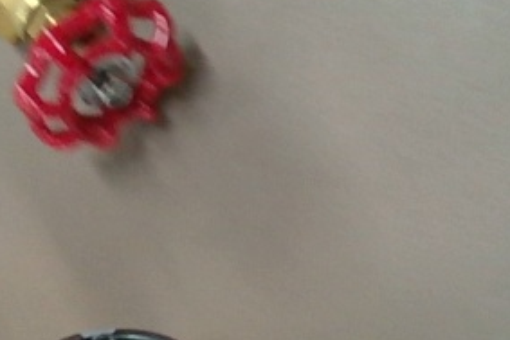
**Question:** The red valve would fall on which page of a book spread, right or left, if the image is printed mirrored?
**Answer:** Right

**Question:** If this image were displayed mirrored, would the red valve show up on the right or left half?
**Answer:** Right

